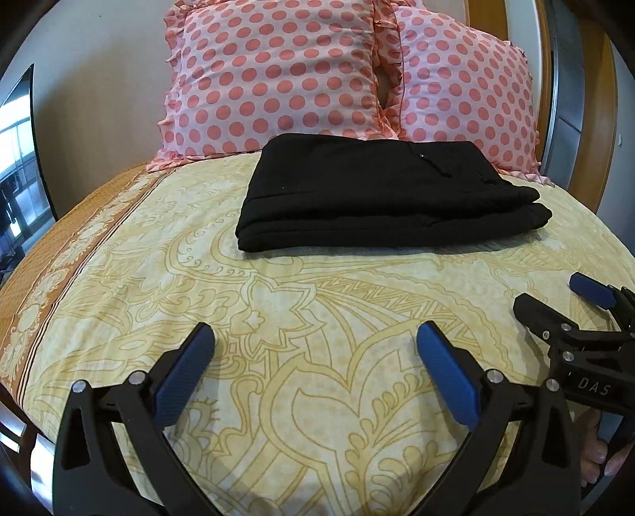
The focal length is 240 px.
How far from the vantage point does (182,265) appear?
15.6 centimetres

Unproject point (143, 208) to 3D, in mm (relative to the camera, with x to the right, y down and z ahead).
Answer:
(-217, -63, 242)

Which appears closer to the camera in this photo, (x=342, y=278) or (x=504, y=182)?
(x=342, y=278)

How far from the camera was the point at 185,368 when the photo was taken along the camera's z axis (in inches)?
3.07

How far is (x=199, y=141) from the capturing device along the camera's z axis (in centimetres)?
38.3

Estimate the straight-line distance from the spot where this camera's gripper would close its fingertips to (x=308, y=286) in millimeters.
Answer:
23

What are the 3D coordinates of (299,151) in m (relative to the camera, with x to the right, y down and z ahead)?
(-0.022, -0.131, 0.276)

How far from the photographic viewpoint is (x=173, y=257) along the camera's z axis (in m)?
0.16

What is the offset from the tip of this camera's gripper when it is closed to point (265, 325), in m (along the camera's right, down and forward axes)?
(-0.026, -0.001, -0.010)

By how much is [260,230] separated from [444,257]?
0.13 metres

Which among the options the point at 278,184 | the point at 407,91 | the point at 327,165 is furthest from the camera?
the point at 407,91

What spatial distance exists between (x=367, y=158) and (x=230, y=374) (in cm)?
26.3

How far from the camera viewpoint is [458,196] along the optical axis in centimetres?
16.9

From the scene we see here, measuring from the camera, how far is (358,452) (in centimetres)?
7.1

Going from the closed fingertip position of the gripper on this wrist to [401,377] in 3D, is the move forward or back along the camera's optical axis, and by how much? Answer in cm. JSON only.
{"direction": "back", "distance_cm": 3.4}

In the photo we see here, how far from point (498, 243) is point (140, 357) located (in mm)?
281

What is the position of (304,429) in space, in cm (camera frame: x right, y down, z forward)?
(-0.5, 6.8, 8.0)

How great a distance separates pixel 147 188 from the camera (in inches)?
12.00

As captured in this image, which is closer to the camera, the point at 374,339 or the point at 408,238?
the point at 374,339

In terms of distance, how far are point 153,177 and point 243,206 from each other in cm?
30.4

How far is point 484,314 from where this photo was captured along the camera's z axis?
120 mm

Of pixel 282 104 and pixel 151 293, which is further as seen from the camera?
pixel 282 104

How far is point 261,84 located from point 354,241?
36.8 centimetres

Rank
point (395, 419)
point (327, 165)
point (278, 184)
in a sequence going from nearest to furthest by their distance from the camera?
point (395, 419)
point (278, 184)
point (327, 165)

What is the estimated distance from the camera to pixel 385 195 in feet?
0.55

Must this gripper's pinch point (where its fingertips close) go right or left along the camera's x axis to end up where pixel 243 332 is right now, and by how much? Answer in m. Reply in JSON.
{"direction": "left", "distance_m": 0.038}

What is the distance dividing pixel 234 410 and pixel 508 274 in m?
0.20
